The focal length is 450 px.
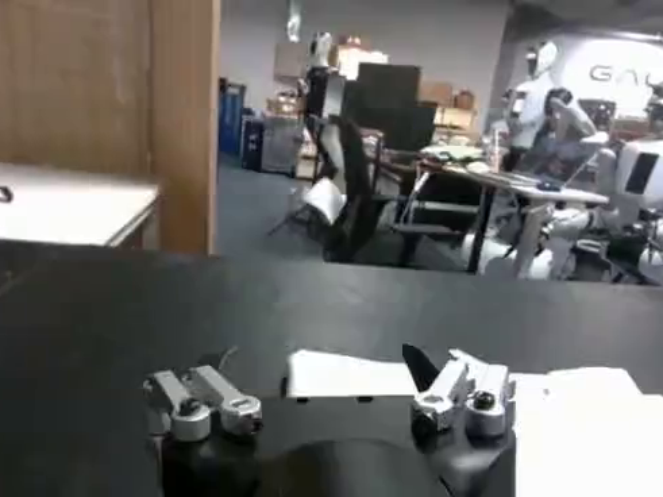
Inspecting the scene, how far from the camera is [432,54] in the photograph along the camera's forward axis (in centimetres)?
607.3

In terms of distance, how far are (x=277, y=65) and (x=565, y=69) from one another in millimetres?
3838

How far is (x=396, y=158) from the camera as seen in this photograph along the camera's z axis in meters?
2.556

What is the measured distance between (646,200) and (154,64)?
6.247 feet

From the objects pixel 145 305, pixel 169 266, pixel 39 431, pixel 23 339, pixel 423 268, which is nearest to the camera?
pixel 39 431

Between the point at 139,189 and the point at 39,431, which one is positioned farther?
the point at 139,189

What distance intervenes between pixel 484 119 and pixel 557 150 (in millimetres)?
4592

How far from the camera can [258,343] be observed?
41.7 centimetres

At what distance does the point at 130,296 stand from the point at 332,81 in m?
3.001

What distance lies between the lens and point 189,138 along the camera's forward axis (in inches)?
42.43

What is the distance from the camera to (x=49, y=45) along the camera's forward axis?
3.823 feet

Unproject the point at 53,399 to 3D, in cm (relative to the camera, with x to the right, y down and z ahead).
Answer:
(-20.0, 10.8, 30.6)

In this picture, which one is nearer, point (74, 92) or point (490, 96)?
point (74, 92)

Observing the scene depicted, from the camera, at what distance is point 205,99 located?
97.0 cm

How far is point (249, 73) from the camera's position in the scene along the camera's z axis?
6.221 meters

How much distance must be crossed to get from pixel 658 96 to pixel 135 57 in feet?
6.549

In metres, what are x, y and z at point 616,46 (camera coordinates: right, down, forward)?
(3.640, -2.589, 5.937)

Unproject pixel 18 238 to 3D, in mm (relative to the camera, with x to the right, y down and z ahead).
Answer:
(-458, -15, 618)

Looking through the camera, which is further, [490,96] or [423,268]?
[490,96]

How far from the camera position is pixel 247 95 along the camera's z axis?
6.301m

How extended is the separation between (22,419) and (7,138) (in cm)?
124.6

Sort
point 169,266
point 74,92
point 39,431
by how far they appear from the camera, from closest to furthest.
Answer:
1. point 39,431
2. point 169,266
3. point 74,92

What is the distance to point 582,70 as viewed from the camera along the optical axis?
237.62 inches
